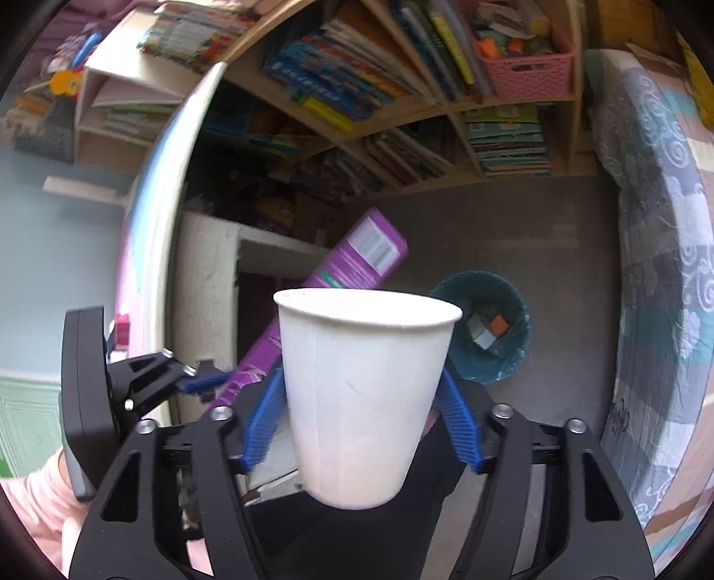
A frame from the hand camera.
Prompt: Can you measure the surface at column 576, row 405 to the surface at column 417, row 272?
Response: 65.2 cm

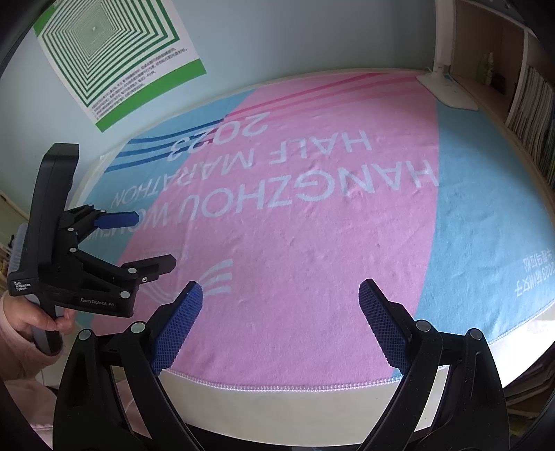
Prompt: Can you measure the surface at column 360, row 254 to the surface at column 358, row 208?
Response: 5.5 cm

